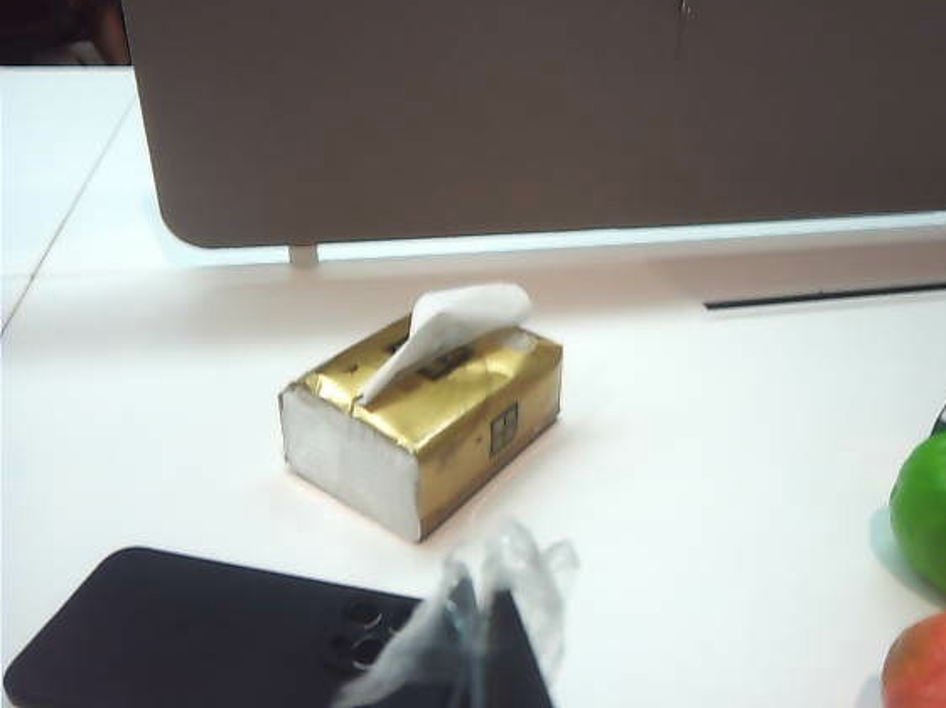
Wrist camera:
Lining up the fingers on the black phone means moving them 15.5 cm to the left and 19.8 cm down.
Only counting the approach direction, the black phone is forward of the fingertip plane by 15.0 cm.
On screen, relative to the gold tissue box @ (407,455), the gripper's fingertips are lower.
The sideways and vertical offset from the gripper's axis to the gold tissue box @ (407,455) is 6.3 cm to the left and 16.1 cm down.
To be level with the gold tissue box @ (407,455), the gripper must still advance 22.0 cm.
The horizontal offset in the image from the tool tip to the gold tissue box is 6.3 cm to the left.
